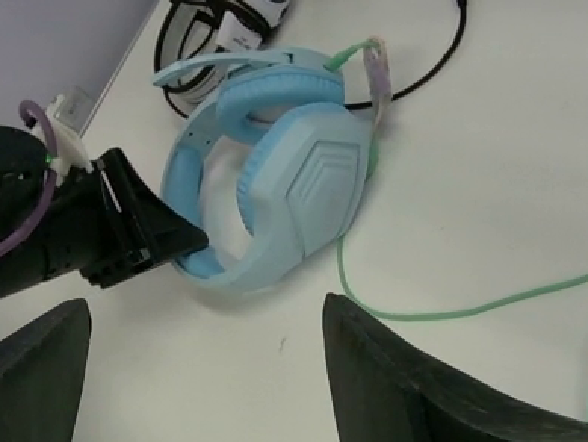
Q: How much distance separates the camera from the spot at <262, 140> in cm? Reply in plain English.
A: 42.6 cm, roughly.
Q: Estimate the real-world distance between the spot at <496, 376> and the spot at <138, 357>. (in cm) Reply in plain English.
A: 31.7 cm or so.
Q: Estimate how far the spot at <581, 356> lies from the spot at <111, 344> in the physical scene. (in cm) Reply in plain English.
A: 40.5 cm
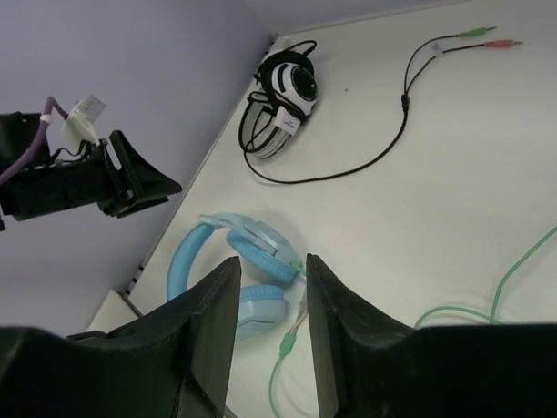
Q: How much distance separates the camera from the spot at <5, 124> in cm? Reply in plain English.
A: 37.6 cm, roughly.
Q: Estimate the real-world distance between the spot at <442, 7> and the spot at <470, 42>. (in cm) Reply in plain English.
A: 10.7 cm or so.
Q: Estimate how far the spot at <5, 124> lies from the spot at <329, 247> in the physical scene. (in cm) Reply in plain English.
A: 40.2 cm
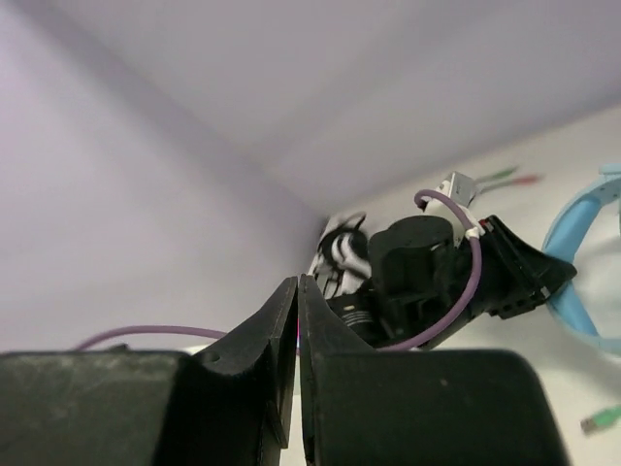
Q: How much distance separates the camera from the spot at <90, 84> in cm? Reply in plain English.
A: 81.3 cm, roughly.
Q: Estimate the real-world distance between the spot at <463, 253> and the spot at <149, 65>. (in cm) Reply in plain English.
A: 81.5 cm or so.
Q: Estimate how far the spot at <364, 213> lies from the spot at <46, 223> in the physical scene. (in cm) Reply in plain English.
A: 65.5 cm
